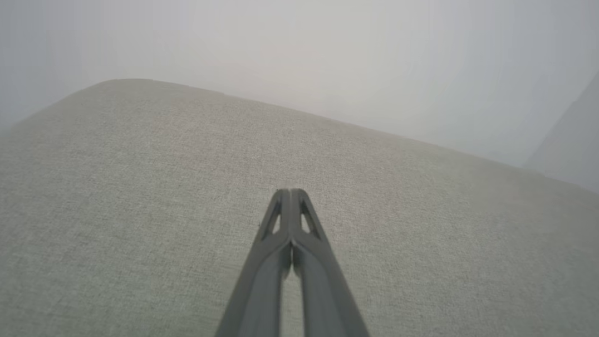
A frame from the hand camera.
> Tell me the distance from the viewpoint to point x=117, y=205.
Roughly 22.7 centimetres.
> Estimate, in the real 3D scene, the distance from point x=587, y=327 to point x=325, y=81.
Roughly 55.8 centimetres.
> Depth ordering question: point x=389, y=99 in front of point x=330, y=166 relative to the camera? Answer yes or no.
No.
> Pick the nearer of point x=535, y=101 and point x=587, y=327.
Point x=587, y=327.
